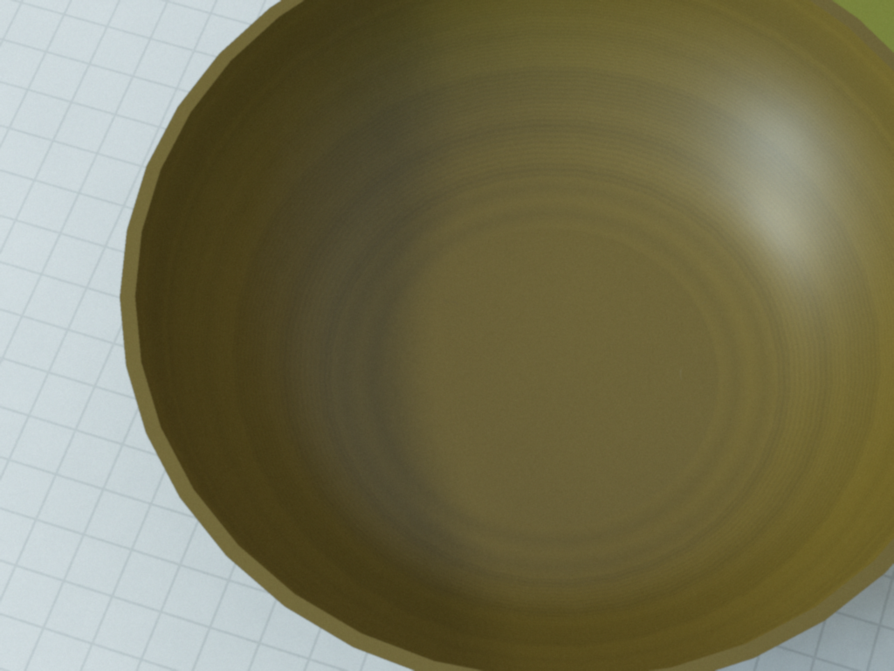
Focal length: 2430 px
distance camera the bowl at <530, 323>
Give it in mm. Around 513 mm
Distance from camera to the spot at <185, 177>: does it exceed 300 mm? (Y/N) Y
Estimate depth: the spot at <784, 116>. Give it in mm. Around 510 mm
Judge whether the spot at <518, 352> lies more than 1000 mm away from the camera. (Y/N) N
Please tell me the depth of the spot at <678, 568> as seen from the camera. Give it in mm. Around 482 mm
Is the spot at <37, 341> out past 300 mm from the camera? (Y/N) Y
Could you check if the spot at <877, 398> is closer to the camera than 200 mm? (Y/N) N
